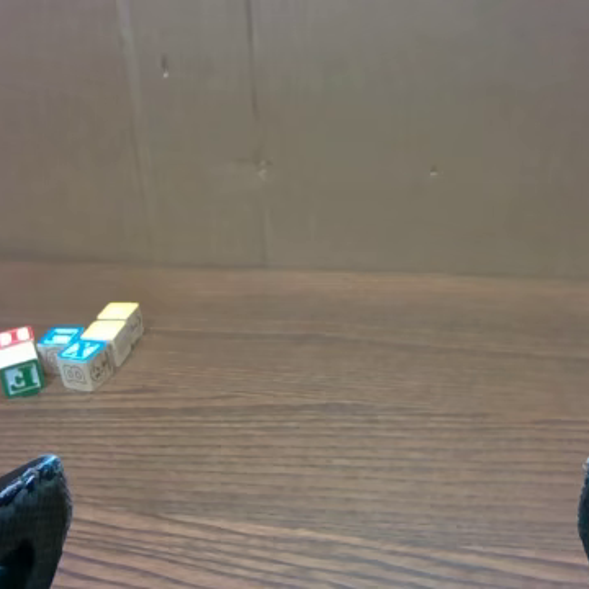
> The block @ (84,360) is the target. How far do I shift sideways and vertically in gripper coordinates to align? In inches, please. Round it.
7 inches to the left, 6 inches down
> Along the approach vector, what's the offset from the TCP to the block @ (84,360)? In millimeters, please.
roughly 287 millimeters
